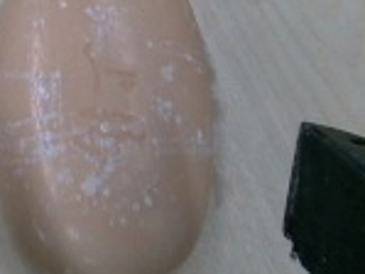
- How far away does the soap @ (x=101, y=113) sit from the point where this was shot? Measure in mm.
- 130mm.
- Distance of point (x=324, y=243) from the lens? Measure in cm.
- 9.3cm.
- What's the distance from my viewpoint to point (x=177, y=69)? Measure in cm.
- 13.8cm.
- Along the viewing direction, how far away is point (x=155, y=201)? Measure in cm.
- 13.2cm.
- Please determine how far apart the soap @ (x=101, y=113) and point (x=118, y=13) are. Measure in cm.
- 2.6cm.
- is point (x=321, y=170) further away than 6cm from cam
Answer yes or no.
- Yes.
